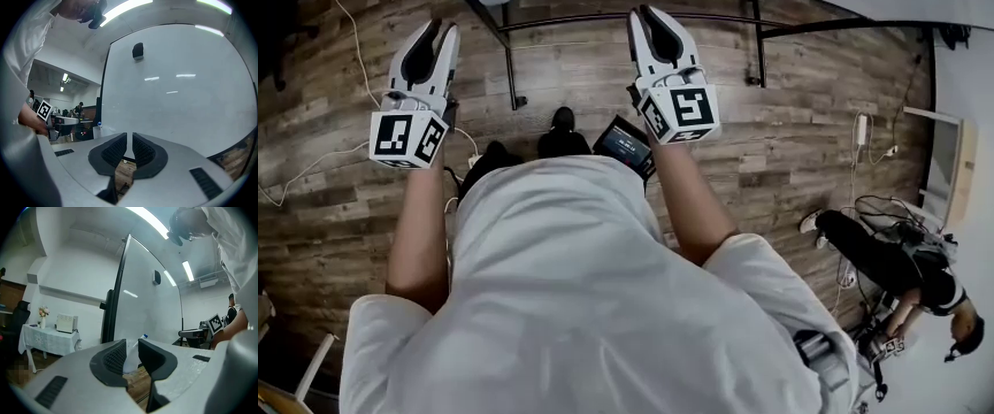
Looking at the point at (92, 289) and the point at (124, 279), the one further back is the point at (92, 289).
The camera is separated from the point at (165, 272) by 0.657 m.
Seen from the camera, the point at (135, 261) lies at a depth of 0.309 m.
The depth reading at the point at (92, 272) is 1.330 m.
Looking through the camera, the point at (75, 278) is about 1.117 m away.
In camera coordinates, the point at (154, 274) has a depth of 0.392 m.
